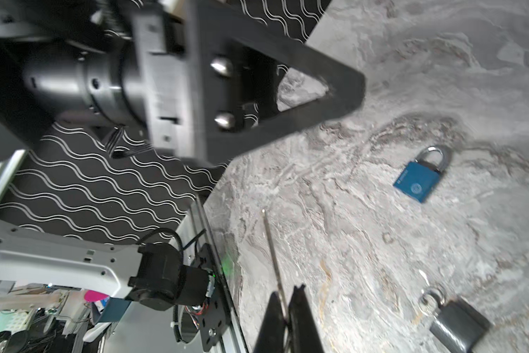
Rejecting the object shown higher in the frame, which of the grey padlock at x=457, y=329 or the blue padlock at x=419, y=177 would be chosen? The grey padlock
Suppose a camera move to centre the grey padlock at x=457, y=329 is too large. Which side of centre will the grey padlock at x=457, y=329 end up on, right or left? Left
